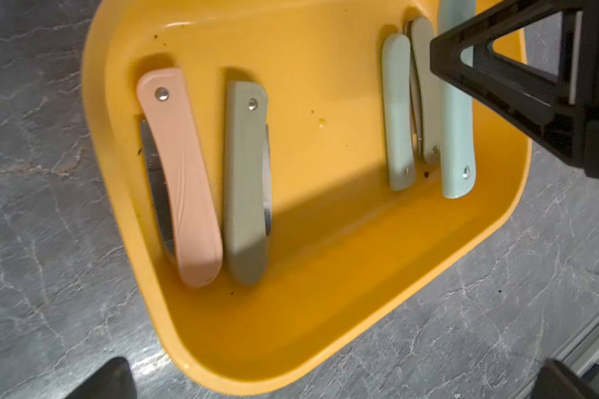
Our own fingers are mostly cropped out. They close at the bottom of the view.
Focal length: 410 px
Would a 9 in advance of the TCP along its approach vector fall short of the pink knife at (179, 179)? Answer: no
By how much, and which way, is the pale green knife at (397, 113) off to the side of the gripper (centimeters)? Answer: right by 5 cm
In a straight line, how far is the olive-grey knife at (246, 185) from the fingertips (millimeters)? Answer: about 129 mm
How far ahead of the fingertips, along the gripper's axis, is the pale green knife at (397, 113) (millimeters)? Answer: about 193 mm
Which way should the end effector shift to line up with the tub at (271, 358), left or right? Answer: left
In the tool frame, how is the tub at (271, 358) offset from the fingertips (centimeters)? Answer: left by 2 cm, down by 6 cm, forward by 6 cm
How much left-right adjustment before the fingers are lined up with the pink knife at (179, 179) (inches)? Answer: left by 3 in
